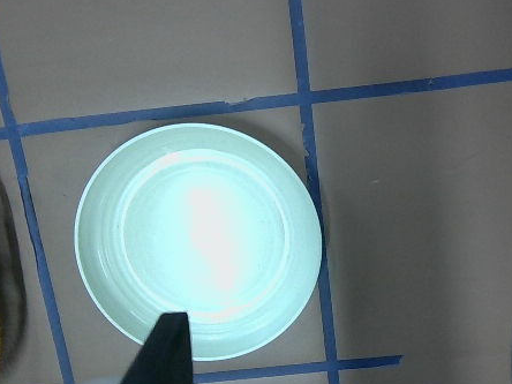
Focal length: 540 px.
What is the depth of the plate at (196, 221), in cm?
43.0
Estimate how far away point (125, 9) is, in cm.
41.4
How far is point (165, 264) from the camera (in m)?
0.453
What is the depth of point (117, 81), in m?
0.426
